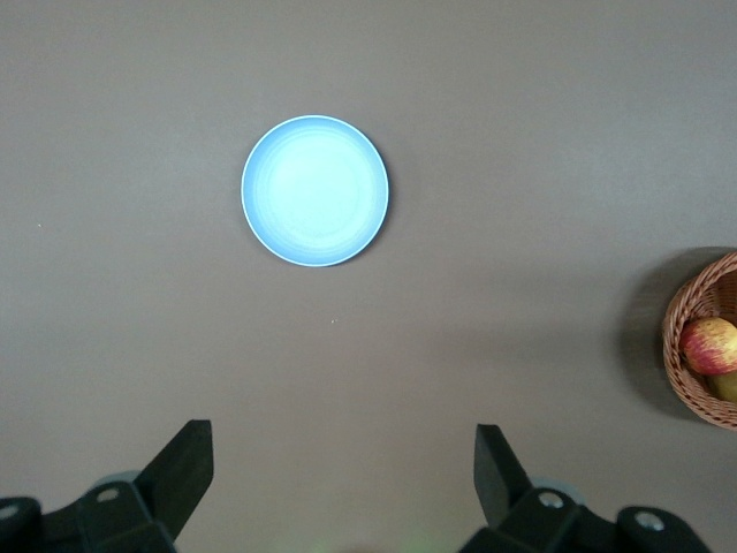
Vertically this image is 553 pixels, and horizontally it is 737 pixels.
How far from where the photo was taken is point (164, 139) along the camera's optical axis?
2.034 feet

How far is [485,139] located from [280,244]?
311 millimetres

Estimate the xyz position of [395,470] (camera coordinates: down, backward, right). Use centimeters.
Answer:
(28.5, -67.0, 3.5)

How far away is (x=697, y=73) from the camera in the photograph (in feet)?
1.870

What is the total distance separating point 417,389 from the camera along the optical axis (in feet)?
2.135

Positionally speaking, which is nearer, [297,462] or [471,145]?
[471,145]

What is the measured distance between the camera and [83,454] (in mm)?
697

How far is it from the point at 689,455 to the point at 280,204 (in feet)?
2.256

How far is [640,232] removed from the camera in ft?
1.972

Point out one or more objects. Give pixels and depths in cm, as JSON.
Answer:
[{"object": "basket", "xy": [679, 380], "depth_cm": 56.5}, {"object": "pale blue plate", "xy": [314, 189], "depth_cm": 61.3}]

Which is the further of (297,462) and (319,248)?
(297,462)

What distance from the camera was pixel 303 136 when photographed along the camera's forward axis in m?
0.601

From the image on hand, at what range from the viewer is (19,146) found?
0.633m

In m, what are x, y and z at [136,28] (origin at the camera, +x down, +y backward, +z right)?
(-0.344, -0.601, -0.320)

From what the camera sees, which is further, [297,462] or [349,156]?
[297,462]

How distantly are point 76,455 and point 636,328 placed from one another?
0.865 m

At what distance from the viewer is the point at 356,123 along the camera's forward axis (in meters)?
0.603

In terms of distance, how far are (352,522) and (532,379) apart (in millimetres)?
352
